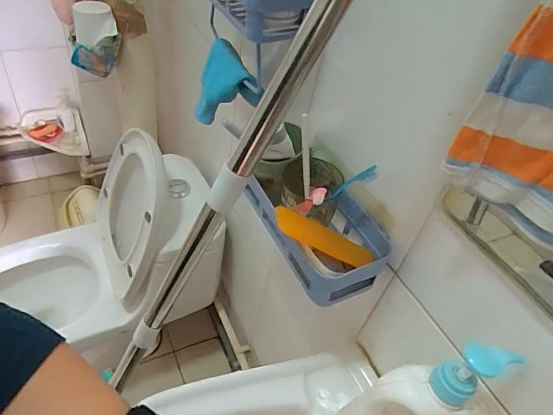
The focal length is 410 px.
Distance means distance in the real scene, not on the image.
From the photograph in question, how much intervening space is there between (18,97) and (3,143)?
20.7cm

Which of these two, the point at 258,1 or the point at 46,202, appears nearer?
the point at 258,1

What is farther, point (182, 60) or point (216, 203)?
point (182, 60)

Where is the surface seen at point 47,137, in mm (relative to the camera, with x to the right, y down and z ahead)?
(-959, -295, 1637)

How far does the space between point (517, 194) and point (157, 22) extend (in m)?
1.097

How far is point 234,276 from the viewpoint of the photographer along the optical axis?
112.1 cm

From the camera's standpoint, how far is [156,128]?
148.2cm

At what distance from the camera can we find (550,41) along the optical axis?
270 mm

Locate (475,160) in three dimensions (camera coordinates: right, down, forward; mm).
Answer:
(153, -38, 339)

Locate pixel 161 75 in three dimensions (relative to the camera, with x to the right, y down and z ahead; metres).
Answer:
(-0.374, -0.425, 1.286)

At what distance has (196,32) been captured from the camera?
1.052 m

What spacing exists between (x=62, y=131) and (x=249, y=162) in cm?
159.5

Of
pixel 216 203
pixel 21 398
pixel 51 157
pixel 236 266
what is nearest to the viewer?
pixel 21 398

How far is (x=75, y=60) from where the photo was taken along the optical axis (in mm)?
979

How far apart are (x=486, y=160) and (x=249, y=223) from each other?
0.707 meters

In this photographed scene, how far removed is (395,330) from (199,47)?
89.6 centimetres

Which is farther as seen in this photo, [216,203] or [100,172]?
[100,172]

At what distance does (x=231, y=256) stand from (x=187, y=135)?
0.611 metres

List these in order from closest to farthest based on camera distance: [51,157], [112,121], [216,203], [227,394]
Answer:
[216,203] < [227,394] < [112,121] < [51,157]

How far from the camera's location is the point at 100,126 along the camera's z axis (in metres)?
1.567

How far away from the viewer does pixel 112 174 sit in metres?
1.107

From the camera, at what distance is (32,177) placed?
1813 millimetres

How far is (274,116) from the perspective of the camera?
13.26 inches
